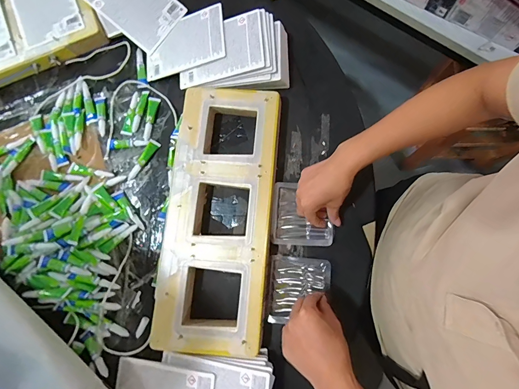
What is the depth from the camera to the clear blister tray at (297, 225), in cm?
51.9
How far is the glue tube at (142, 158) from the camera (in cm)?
55.2
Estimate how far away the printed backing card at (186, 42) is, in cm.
57.8
